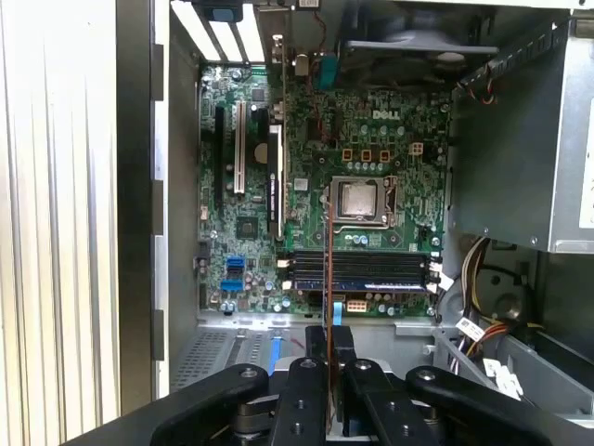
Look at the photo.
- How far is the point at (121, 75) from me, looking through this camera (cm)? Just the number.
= 20.2
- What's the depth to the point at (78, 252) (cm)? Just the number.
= 38.0
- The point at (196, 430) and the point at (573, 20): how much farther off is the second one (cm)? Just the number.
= 12.3
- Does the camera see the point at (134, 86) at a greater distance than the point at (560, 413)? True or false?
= false
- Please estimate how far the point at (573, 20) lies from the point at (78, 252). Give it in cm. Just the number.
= 45.0
